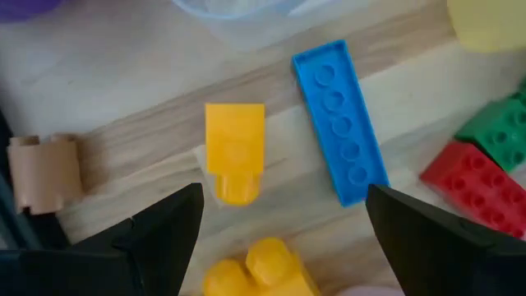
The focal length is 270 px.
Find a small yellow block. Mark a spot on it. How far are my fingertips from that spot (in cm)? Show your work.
Where the fingertips would meet: pixel (289, 197), depth ≈ 11.0 cm
Small yellow block: pixel (234, 150), depth ≈ 13.9 cm
Ahead = object depth - fingertip depth = 13.9 - 11.0 = 2.9 cm
Right of the fingertips ≈ -2.6 cm
Down from the fingertips ≈ -1.9 cm
Distance = sqrt(ahead^2 + right^2 + down^2) = sqrt(2.9^2 + (-2.6)^2 + (-1.9)^2) = 4.3 cm
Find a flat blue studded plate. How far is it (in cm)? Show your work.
Position in the image: (340, 121)
Edges: (316, 131), (367, 115)
Span in pixels = sqrt((367 - 316)^2 + (131 - 115)^2) = 53 px
Real span ≈ 3.2 cm
Depth = focal length * real span / span in pixels = 270 * 3.2 / 53 = 16.3 cm
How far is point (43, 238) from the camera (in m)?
0.169
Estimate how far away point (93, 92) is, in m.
0.169
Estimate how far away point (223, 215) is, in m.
0.179
